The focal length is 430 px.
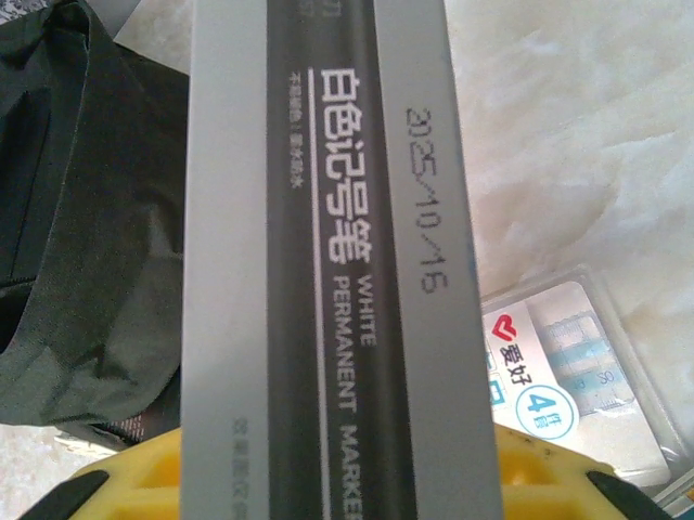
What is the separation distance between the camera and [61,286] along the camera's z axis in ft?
0.70

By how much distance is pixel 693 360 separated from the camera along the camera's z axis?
144 mm

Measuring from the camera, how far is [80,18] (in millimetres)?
310

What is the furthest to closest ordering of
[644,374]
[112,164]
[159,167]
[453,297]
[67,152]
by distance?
[67,152] → [159,167] → [112,164] → [644,374] → [453,297]

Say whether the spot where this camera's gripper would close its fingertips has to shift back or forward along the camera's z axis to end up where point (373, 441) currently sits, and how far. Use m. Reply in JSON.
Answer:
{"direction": "back", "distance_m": 0.042}

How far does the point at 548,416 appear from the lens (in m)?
0.17

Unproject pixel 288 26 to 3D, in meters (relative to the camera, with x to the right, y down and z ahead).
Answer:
(-0.008, -0.035, 0.062)

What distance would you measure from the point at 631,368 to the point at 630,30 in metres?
0.13

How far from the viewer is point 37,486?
0.47 m

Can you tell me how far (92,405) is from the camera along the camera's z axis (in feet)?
0.96

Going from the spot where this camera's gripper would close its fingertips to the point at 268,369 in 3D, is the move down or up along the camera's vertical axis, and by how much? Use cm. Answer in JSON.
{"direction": "up", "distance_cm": 2.2}

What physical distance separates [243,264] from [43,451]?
1.843ft

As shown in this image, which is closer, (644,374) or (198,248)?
(198,248)

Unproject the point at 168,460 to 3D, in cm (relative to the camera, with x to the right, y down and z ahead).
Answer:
(-2.8, 3.1, 6.6)

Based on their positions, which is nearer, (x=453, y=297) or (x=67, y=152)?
(x=453, y=297)

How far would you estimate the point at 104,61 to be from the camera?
22.6 cm

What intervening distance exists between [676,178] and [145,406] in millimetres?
338

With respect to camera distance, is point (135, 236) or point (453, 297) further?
point (135, 236)

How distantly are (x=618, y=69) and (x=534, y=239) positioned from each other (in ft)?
0.24

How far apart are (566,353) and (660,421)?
3.6 cm

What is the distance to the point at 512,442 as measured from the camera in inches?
2.79

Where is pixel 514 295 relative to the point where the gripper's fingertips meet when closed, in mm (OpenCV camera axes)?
(71, -22, 90)

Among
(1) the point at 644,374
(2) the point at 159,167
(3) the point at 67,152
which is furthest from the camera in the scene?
(3) the point at 67,152

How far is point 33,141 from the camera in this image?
32.9 cm

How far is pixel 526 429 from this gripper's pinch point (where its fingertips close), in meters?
0.11

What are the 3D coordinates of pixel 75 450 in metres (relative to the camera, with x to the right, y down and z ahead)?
(-0.239, 0.163, 0.371)

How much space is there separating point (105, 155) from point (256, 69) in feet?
0.65
